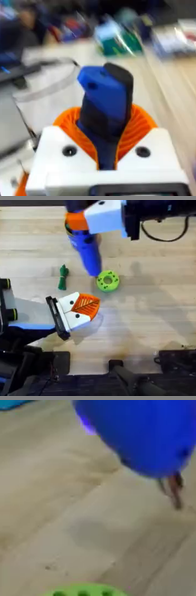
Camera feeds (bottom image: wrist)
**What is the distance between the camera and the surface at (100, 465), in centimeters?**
About 61.1 centimeters

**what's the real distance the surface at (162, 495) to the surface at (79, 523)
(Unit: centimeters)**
About 11.1 centimeters

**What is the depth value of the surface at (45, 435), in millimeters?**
About 689 millimeters

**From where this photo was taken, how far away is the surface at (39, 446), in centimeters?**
About 65.7 centimeters

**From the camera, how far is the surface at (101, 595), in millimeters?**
About 376 millimeters

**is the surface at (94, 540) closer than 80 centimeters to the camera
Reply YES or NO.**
YES

